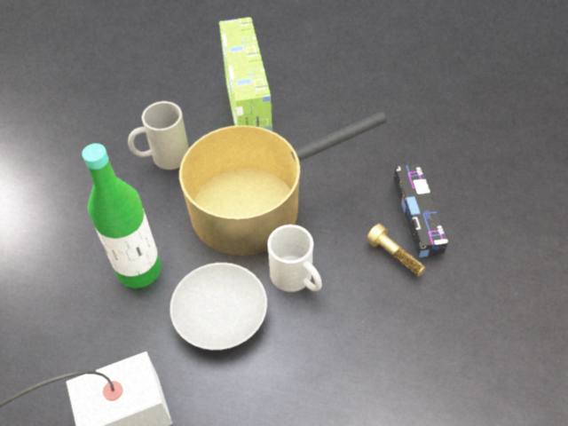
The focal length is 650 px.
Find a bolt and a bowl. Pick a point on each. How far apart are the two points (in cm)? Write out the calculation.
Bolt: pixel (393, 248), depth ≈ 109.0 cm
Bowl: pixel (218, 305), depth ≈ 105.9 cm
Difference across the image ≈ 30.4 cm
Depth difference = 109.0 - 105.9 = 3.1 cm
Distance = sqrt(difference across the image^2 + depth difference^2) = sqrt(30.4^2 + 3.1^2) = 30.6 cm
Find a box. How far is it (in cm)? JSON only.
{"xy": [245, 74], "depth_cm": 114.0}
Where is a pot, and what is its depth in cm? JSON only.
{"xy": [249, 183], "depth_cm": 120.6}
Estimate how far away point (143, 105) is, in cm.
133.4
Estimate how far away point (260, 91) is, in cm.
111.5
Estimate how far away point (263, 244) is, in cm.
110.3
